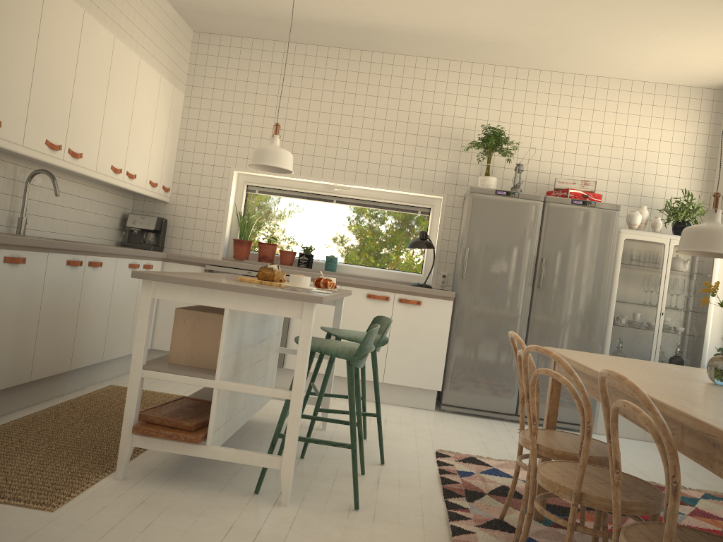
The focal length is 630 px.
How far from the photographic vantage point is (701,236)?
2303mm

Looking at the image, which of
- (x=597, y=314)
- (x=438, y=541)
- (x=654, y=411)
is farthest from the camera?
(x=597, y=314)

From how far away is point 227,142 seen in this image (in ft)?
18.0

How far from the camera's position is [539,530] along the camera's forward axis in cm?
261

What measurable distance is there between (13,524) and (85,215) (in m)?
3.10

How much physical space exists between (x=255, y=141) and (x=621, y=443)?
12.5 feet

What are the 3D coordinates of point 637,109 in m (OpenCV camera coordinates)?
(2.32, -1.32, 5.26)

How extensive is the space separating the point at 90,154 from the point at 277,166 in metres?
1.68

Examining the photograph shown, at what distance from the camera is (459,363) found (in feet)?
15.8

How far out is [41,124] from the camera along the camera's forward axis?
138 inches

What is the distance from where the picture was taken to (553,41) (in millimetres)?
4701

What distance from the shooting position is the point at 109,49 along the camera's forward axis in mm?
4131

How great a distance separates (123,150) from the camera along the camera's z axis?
4.50 meters

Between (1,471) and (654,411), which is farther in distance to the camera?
(1,471)

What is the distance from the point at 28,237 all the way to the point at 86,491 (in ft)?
4.73

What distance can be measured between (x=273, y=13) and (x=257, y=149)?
226cm

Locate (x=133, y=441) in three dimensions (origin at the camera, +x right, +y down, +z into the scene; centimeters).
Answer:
(-94, 72, 258)

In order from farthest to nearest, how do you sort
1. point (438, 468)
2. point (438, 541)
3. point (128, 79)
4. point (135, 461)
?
point (128, 79)
point (438, 468)
point (135, 461)
point (438, 541)

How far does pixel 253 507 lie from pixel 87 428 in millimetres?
1188

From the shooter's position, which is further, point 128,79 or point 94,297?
point 128,79

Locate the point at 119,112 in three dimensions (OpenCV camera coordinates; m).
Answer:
(-1.69, -1.08, 4.38)

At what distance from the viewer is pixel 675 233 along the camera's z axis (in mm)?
4932

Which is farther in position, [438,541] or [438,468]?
[438,468]
